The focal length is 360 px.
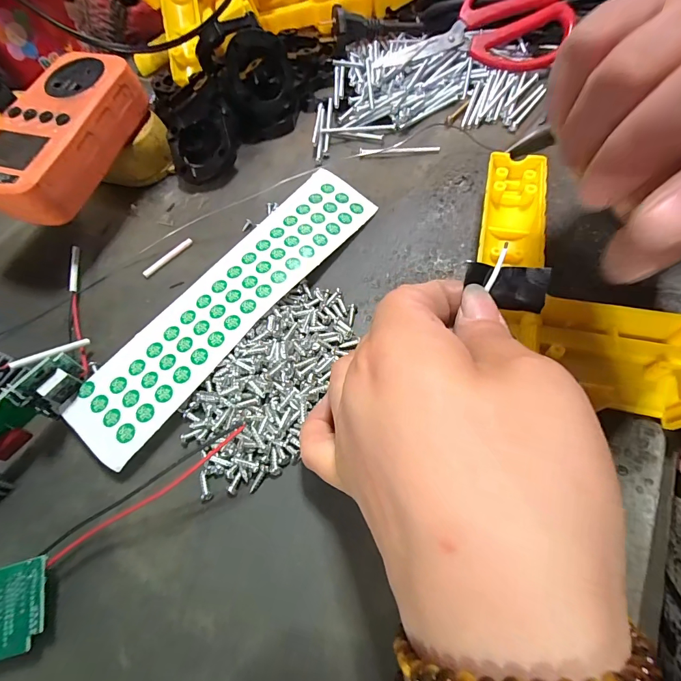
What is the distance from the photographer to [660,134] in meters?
0.099

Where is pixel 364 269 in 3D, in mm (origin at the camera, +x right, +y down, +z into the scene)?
(16, -46, 234)

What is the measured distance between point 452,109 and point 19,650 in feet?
1.381

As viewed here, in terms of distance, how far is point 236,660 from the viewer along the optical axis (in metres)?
0.152

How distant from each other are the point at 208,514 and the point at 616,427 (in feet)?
0.657

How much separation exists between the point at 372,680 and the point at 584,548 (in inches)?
4.68

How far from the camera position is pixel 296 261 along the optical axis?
0.223m

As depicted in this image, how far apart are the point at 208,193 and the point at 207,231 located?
44 millimetres

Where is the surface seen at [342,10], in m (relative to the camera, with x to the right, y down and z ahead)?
(0.001, -0.290, 0.319)

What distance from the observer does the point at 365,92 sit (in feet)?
0.997

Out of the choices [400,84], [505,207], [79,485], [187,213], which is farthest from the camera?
[400,84]

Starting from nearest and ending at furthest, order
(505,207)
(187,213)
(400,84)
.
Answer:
(505,207) < (187,213) < (400,84)

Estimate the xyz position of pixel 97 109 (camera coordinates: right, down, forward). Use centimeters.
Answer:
(-16.0, -15.2, 23.8)

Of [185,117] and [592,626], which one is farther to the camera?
[185,117]

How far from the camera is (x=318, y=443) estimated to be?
0.502ft

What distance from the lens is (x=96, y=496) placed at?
185mm

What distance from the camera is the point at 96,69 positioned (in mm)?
249

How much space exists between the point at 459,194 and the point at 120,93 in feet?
0.799

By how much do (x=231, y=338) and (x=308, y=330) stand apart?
0.043 meters

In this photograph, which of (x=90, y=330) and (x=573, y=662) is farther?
(x=90, y=330)

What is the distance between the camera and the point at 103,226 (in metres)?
0.284

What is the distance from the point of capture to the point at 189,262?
0.837 feet
